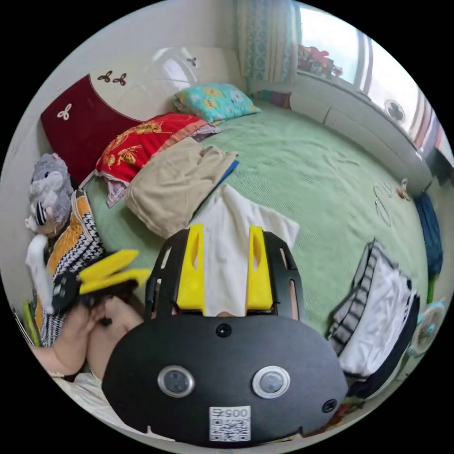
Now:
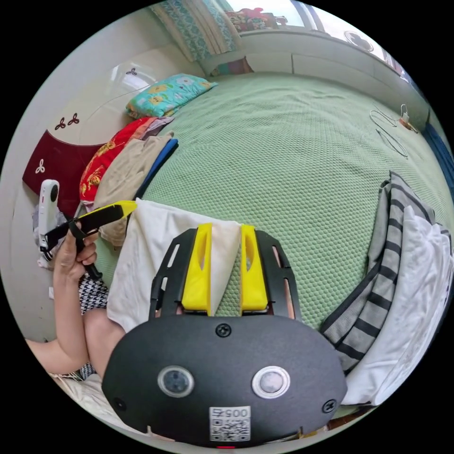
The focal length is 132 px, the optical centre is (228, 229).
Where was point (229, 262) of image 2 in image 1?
hidden
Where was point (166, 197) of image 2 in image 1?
[236, 216]
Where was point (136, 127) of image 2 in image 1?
[186, 123]
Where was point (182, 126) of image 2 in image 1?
[234, 147]
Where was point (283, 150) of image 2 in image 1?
[320, 210]
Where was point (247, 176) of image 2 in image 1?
[299, 222]
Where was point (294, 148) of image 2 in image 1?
[326, 210]
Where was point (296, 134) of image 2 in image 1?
[327, 199]
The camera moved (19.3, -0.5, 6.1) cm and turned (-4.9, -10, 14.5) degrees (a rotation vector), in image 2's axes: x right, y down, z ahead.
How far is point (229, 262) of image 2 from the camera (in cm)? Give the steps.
Match in image 1: hidden, so can't triangulate
Depth by eye ≈ 17.3 cm
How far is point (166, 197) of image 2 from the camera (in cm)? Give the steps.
Match in image 1: (236, 216)
Lens distortion: too large to triangulate
Depth by eye ≈ 25.5 cm
